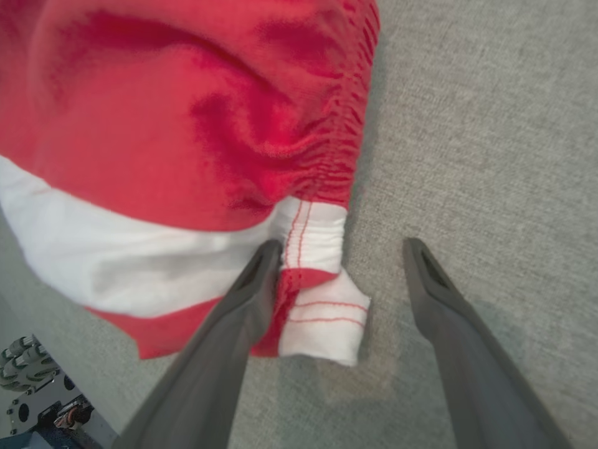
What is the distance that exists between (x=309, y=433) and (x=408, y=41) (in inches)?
5.81

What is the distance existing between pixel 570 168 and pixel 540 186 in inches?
0.40

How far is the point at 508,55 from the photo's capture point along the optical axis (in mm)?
97

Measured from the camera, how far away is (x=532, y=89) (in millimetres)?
92

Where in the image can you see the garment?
(168, 125)

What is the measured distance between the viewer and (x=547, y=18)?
0.309ft

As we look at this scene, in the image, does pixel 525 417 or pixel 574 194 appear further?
pixel 574 194

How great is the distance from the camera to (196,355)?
67 mm

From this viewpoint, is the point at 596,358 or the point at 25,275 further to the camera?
the point at 25,275

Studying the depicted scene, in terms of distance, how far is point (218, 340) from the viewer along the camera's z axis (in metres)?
0.071

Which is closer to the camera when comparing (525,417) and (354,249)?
(525,417)

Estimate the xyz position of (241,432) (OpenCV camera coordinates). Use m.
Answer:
(-0.021, 0.076, 0.113)

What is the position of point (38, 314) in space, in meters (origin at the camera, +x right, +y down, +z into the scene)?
(-0.141, 0.049, 0.174)

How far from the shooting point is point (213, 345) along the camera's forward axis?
70mm

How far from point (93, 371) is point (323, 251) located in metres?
0.130

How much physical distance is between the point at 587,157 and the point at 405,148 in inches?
2.17

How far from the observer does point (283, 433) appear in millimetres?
107

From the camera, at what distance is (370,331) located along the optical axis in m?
0.101
